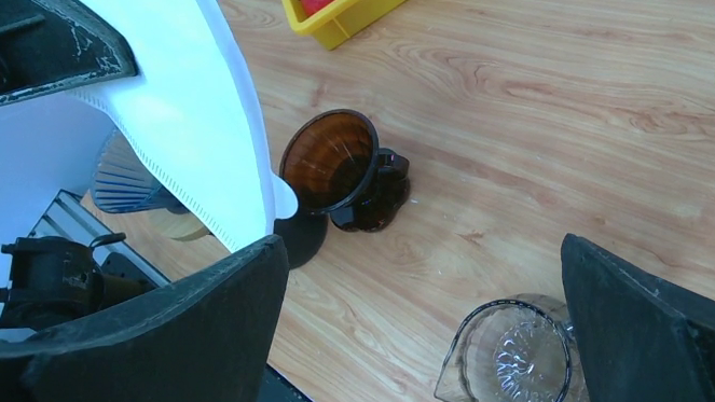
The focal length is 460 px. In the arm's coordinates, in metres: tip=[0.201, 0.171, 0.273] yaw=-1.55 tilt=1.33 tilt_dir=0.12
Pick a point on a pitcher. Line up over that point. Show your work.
Pitcher: pixel (510, 377)
Where the gripper would land: (517, 323)
Offset right in the picture ≈ -0.008 m
Offset up in the picture ≈ -0.033 m
Picture right, in the arm's axes = (cos(yaw), sin(yaw)) = (cos(-1.55), sin(-1.55)) = (0.021, -1.000)
Picture up, in the arm's axes = (-sin(yaw), cos(yaw)) = (1.000, 0.021)
Move = offset right · picture right + offset up · picture up = -0.008 · (0.021, -1.000) + (-0.033) · (1.000, 0.021) = (-0.033, 0.007) m
Goal = tip + move = (0.201, 0.171) + (-0.033, 0.007) = (0.168, 0.178) m
Length of the move = √((-0.033)² + 0.007²) = 0.034 m
Lined up already (within 0.02 m)? 0.034 ≥ 0.02, so no
